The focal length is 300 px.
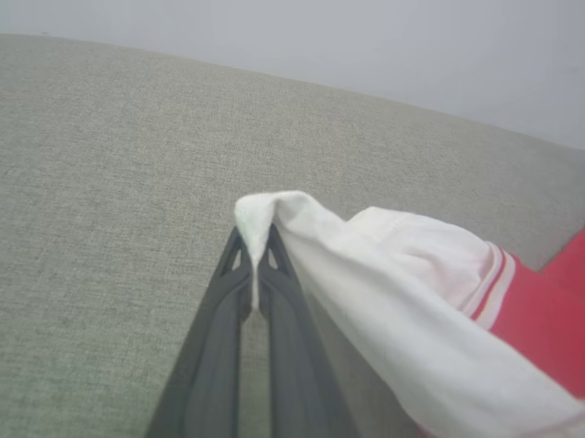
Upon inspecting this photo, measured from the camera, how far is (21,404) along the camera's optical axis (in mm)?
100

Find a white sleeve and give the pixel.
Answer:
(267,213)

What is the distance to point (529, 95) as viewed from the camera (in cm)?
57.0

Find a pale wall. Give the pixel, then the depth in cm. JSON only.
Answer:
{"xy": [365, 36], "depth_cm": 47.7}

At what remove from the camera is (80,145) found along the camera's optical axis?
0.604 ft

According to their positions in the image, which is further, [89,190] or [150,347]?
[89,190]

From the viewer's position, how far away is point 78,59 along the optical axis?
0.875 feet

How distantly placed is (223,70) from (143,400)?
12.42 inches

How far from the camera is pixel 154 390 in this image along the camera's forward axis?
0.116m

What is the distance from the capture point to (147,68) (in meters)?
0.285

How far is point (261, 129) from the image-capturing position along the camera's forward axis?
248mm

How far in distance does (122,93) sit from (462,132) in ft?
1.187

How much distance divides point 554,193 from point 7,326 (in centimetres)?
42.4

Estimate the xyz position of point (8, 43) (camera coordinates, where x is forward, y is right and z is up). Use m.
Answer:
(0.260, -0.288, 0.179)

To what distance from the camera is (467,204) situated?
24.7cm

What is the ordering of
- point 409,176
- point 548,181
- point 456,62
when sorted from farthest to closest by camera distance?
point 456,62 → point 548,181 → point 409,176

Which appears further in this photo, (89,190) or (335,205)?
(335,205)

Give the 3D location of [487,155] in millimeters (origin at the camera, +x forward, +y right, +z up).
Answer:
(322, 201, 66)

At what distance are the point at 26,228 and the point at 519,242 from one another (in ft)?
1.042
